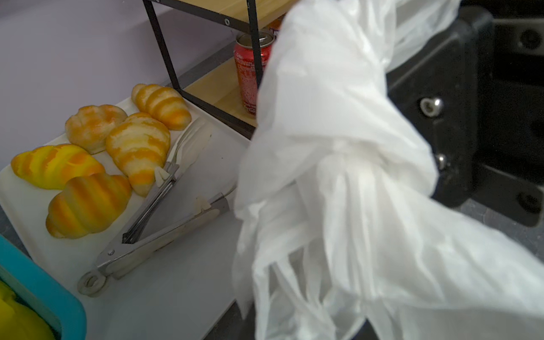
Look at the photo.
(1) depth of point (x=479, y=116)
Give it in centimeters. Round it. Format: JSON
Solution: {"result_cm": 9}
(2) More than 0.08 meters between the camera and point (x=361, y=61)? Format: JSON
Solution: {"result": false}
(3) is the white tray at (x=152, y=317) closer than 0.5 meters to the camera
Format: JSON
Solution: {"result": true}
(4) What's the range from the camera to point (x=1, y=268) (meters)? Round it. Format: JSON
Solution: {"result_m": 0.26}
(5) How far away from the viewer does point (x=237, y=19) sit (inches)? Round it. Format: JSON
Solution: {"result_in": 13}
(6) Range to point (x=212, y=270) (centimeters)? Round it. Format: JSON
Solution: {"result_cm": 33}
